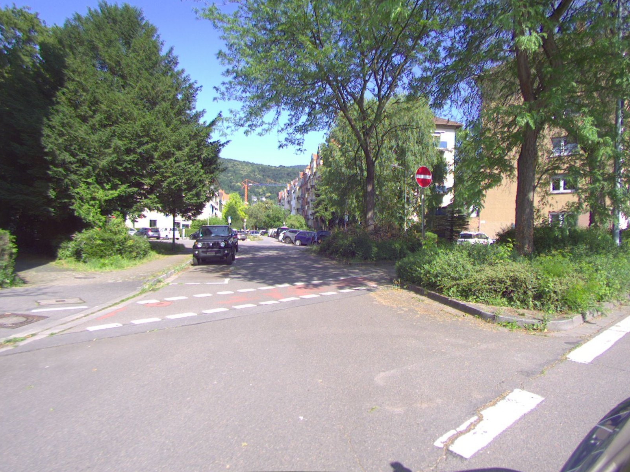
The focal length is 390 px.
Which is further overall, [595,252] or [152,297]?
[595,252]

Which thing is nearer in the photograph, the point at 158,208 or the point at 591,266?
the point at 591,266

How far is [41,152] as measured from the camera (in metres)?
14.5

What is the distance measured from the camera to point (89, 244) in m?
13.8

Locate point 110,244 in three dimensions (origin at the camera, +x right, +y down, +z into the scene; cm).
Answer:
(-767, 31, 1422)

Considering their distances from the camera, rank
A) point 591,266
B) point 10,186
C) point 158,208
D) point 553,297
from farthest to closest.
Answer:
1. point 158,208
2. point 10,186
3. point 591,266
4. point 553,297

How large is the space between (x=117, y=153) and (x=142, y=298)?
9.67m

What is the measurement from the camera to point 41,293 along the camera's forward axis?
795cm

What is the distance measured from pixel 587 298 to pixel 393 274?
5.90 m

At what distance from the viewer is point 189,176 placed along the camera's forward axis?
18139mm

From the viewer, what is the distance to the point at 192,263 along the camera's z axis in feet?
55.7

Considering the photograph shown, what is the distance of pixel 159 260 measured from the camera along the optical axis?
16366 mm

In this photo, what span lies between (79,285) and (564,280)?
1016 centimetres

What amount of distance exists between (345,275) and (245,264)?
18.3 feet

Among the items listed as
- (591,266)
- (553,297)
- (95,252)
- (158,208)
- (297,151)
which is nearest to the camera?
(553,297)

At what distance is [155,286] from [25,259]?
36.9ft

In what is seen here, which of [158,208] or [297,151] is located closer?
[297,151]

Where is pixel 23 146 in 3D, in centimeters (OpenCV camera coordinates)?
(-1110, -330, 1430)

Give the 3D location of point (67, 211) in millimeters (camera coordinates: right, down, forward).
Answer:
(-10938, -1027, 16689)

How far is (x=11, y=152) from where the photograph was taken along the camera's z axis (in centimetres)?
1646

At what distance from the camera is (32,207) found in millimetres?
15168

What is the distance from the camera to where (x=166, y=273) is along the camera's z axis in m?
12.0

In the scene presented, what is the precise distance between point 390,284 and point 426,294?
5.11 ft
